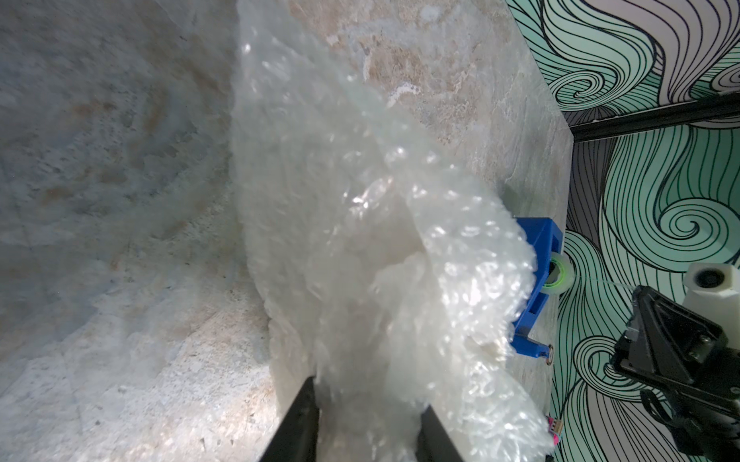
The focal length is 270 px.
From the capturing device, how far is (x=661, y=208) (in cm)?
59.2

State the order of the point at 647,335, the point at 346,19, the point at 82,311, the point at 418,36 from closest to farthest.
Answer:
the point at 82,311 → the point at 346,19 → the point at 418,36 → the point at 647,335

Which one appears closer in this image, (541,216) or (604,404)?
(541,216)

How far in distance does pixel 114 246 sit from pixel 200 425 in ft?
0.299

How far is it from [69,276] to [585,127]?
2.953 feet

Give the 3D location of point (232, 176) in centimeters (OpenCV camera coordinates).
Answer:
(-7.4, -2.7, 14.0)

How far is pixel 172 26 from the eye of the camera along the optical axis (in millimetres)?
124

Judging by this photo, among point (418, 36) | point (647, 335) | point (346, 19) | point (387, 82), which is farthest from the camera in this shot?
point (647, 335)

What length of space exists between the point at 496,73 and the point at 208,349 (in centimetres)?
41.4

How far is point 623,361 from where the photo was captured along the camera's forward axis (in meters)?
0.306

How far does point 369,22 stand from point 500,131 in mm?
244

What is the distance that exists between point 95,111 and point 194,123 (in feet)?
0.115

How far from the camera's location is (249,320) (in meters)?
0.147

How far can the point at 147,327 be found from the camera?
11.6 cm

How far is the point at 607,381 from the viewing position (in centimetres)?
61.5

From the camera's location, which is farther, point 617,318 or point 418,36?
point 617,318

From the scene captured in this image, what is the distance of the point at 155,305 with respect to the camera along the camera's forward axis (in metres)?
0.118

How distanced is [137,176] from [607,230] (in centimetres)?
84.4

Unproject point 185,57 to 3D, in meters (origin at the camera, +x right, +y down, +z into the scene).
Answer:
(-0.090, -0.079, 0.127)

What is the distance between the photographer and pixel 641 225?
609 mm

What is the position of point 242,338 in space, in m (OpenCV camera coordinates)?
(-0.070, 0.056, 0.144)

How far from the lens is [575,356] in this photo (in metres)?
0.657

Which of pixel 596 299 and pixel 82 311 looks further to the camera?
pixel 596 299
